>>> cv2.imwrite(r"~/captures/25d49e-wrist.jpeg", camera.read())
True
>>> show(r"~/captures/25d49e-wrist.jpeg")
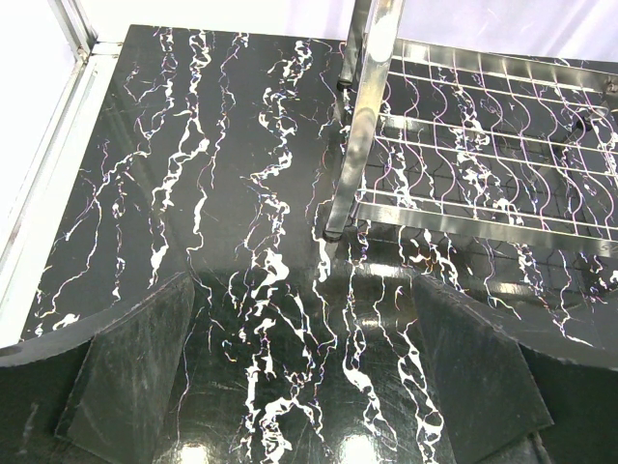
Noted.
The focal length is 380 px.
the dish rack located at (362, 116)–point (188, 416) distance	11.7 inches
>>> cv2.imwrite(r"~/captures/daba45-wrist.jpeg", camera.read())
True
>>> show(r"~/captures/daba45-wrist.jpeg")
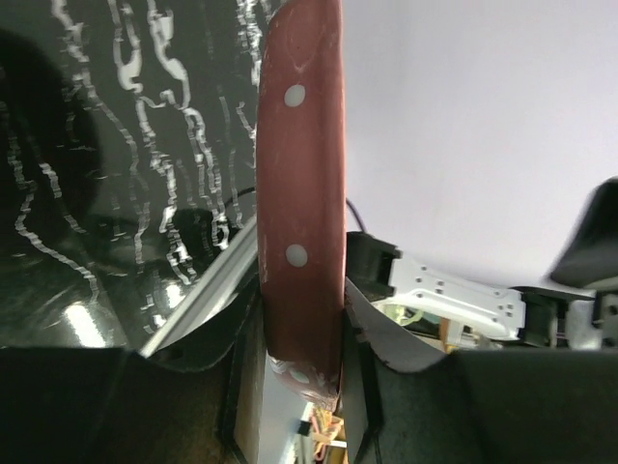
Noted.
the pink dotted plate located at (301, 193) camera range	4.0 inches
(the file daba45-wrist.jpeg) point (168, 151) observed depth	10.9 inches
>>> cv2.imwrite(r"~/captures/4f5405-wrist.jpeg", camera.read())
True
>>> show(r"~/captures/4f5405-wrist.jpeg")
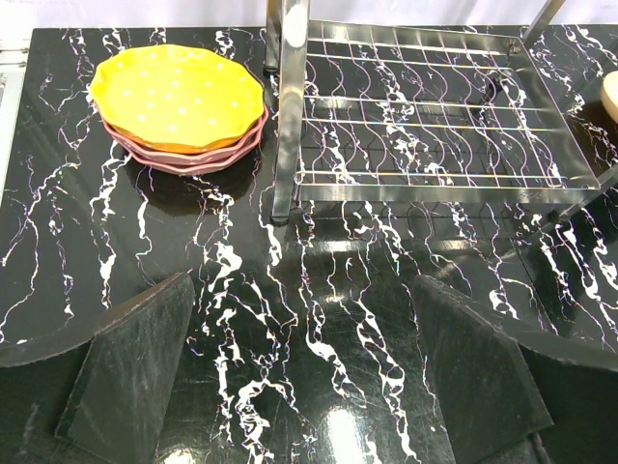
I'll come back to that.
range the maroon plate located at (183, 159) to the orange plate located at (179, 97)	3.8 inches
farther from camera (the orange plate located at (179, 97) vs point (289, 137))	The orange plate located at (179, 97)
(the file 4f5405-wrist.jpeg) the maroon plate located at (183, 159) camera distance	16.5 inches
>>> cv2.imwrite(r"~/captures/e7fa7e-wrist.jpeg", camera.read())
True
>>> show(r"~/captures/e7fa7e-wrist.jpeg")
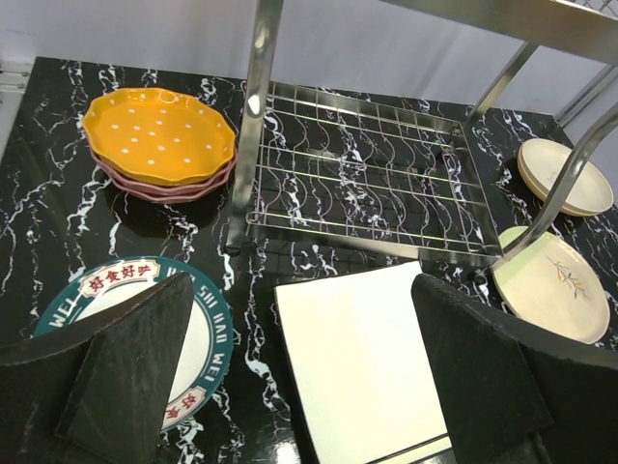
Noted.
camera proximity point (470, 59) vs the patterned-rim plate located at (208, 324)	The patterned-rim plate located at (208, 324)
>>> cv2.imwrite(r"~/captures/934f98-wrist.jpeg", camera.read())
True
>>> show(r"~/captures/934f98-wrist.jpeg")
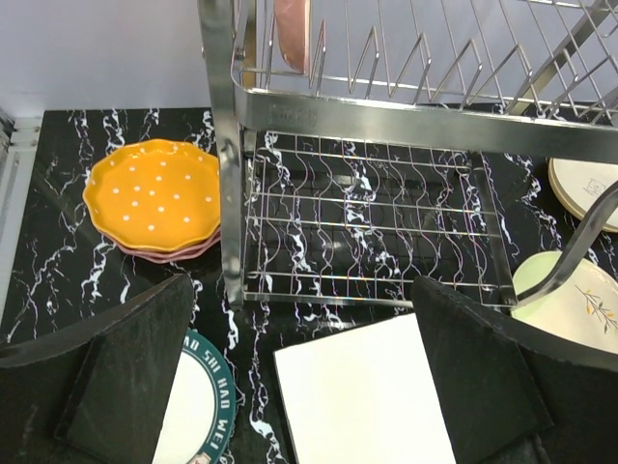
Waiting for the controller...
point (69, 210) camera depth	21.9 inches
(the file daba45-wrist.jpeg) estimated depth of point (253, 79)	15.1 inches
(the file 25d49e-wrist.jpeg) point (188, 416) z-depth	13.0 inches
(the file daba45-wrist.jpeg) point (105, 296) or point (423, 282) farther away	Point (423, 282)
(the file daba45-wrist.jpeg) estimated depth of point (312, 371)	4.5 inches
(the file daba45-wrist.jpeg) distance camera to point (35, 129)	7.2 inches
